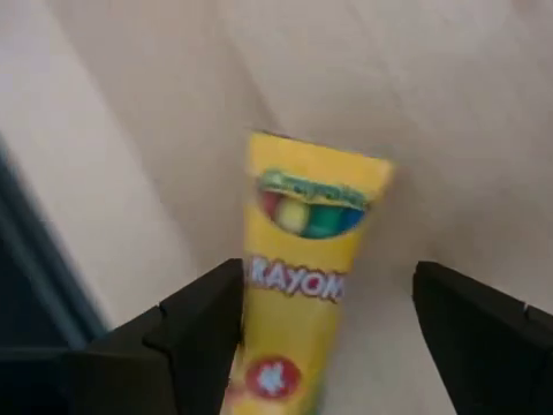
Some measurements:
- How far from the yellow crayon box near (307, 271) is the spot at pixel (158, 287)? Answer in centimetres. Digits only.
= 6.3
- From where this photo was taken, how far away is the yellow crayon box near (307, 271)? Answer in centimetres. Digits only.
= 9.1
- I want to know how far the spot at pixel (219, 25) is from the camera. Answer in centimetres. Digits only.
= 10.7
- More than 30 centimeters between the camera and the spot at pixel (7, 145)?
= No.
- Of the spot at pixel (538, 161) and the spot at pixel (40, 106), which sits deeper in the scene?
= spot at pixel (40, 106)
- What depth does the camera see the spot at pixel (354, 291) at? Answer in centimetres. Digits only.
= 11.4
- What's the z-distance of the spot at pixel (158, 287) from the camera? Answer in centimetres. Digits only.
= 13.0
